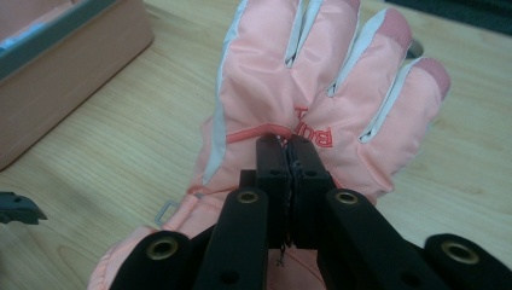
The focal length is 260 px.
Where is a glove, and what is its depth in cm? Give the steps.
Pixel: (313, 82)
Endpoints: (217, 98), (405, 162)
Size in the image = √((405 − 217)² + (162 − 98)²) = 199 px
Physical size ≈ 9.6 cm
Distance = focal length × physical size ÷ size in the image = 260 × 9.6 ÷ 199 = 12.5 cm
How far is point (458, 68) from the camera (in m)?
0.315
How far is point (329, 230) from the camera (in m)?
0.069
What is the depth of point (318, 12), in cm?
12.5
